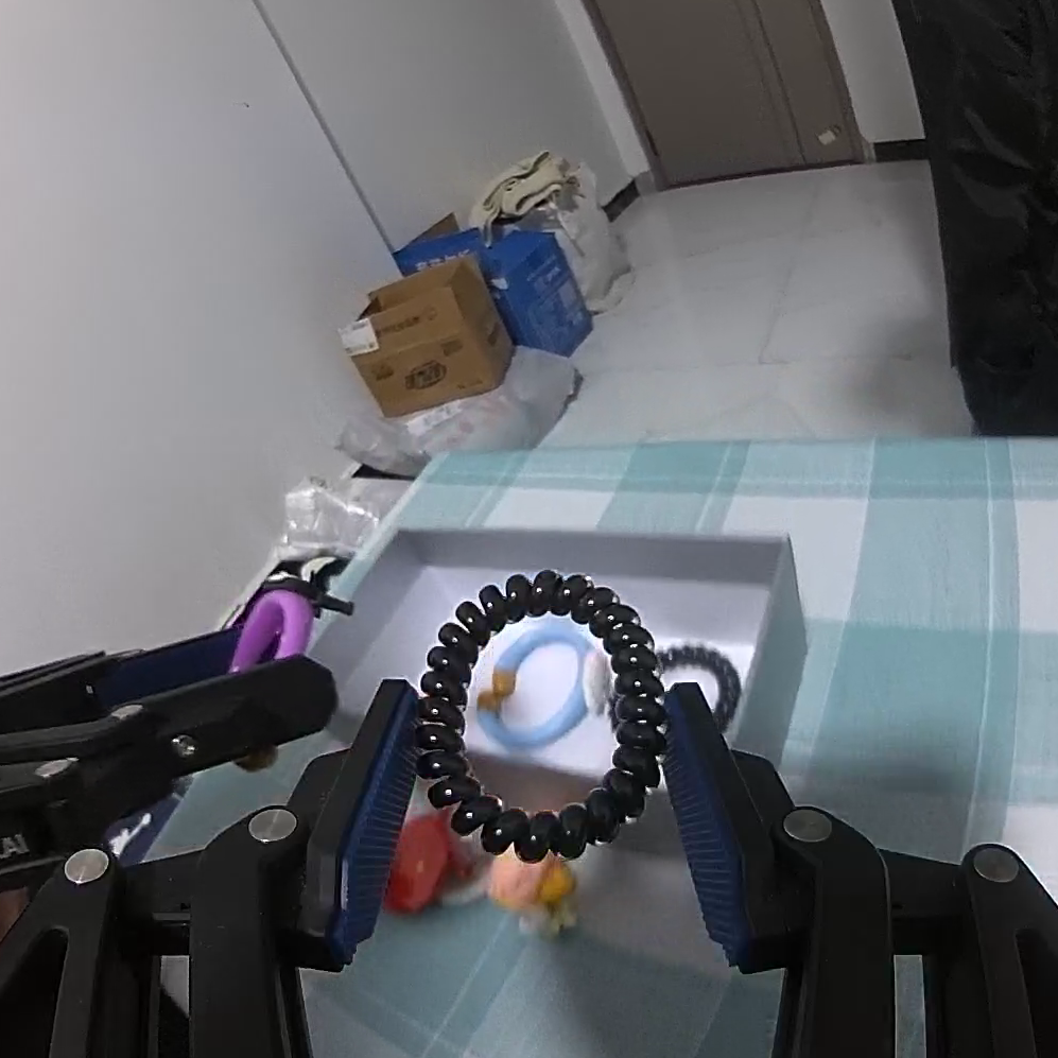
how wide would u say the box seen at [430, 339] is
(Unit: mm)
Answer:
Maybe 294 millimetres.
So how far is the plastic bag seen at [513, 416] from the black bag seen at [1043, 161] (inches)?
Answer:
Best guess: 40.2 inches.
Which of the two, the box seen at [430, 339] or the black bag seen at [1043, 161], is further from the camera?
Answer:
Looks like the box.
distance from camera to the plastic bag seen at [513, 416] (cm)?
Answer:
121.0 centimetres or so.
